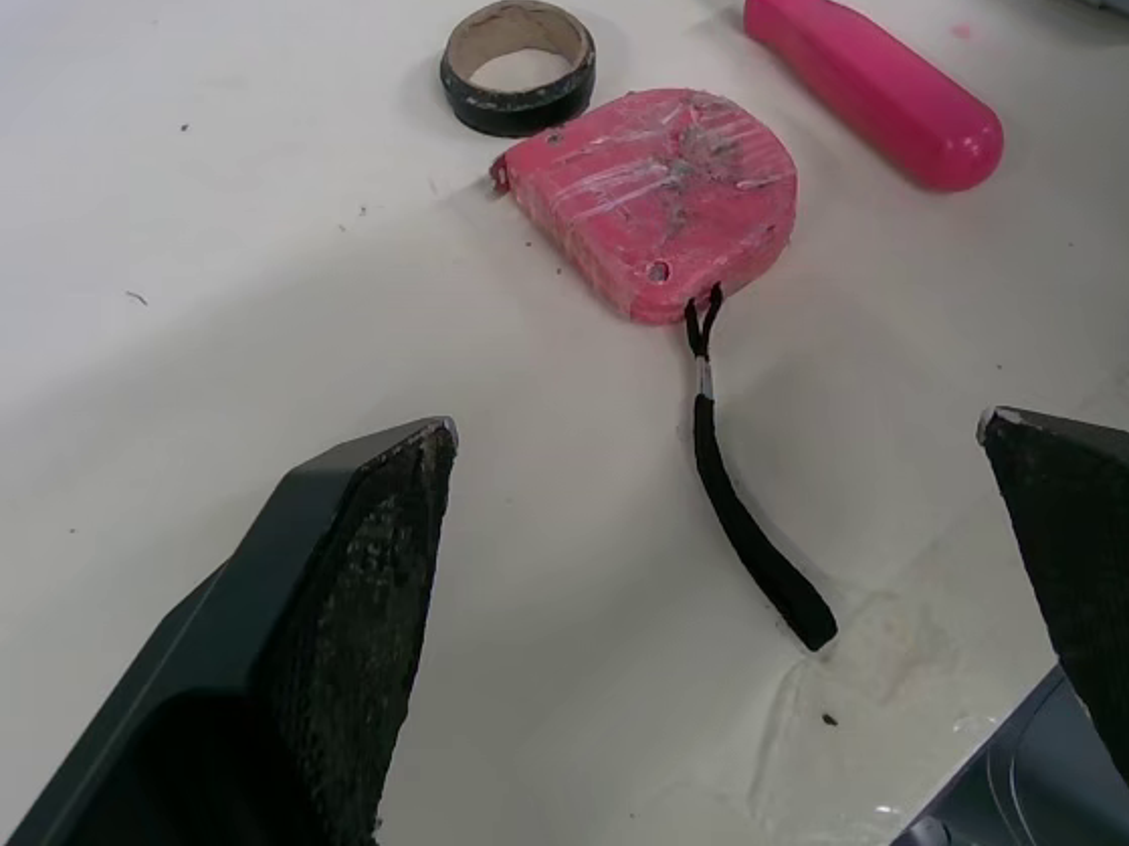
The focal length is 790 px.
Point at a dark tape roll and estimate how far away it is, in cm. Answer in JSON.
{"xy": [518, 23], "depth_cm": 21.3}
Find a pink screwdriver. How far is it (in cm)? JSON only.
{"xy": [899, 103], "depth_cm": 19.3}
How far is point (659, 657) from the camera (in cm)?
13.9
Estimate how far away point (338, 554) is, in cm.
6.7
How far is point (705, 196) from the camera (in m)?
0.17
